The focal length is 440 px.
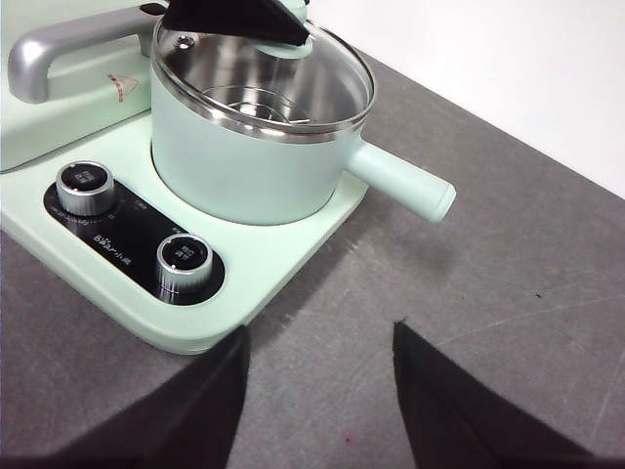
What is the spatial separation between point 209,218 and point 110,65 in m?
0.142

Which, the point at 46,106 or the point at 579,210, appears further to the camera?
the point at 579,210

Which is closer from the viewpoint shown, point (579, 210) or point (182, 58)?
point (182, 58)

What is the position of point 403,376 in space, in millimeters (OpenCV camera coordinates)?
(20, 35, 107)

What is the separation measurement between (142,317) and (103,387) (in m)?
0.061

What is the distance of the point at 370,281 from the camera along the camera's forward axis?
395 millimetres

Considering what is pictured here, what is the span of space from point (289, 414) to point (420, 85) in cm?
54.9

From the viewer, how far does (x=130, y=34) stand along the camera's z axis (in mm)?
329

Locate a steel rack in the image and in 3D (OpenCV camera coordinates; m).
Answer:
(255, 103), at (-0.054, -0.108, 0.366)

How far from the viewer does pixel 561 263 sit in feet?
1.609

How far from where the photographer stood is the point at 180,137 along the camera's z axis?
288 mm

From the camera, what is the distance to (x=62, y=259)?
0.266m

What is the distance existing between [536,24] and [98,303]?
606 mm

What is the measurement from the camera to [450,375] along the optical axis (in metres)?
0.091

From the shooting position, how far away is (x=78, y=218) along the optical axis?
283mm

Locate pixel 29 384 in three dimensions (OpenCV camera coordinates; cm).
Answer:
(-17.5, 9.1, 26.5)

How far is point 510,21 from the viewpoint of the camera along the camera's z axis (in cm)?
59.1

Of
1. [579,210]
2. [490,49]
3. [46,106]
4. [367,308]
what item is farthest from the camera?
[490,49]
